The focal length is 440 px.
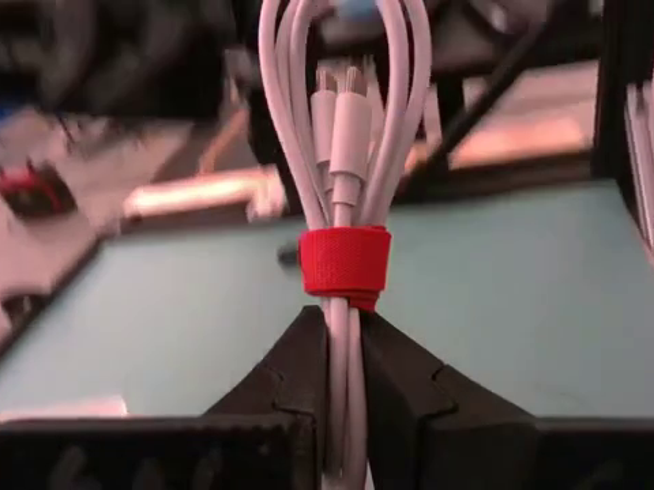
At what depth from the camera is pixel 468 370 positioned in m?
0.414

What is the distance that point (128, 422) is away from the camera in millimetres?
34

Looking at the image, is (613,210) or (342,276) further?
(613,210)

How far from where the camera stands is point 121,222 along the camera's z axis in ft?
2.596

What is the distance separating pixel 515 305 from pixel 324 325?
43.0 centimetres

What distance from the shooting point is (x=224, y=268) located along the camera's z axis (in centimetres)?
63.9

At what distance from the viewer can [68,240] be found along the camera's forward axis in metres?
3.085

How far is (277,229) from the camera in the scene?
2.277 feet

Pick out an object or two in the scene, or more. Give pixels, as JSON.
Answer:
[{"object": "white cable", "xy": [346, 150]}]

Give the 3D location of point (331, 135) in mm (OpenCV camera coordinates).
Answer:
(1, -25, 99)

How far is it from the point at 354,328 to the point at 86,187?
14.177ft

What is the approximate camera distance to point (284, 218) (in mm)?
697

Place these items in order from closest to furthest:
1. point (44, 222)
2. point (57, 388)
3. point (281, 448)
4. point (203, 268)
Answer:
1. point (281, 448)
2. point (57, 388)
3. point (203, 268)
4. point (44, 222)

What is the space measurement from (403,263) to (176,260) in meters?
0.355

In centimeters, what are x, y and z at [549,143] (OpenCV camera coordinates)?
(31.3, -14.3, 64.1)

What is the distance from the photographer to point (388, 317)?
49.1 centimetres

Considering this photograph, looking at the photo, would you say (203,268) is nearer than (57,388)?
No

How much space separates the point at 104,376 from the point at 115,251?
0.312 metres
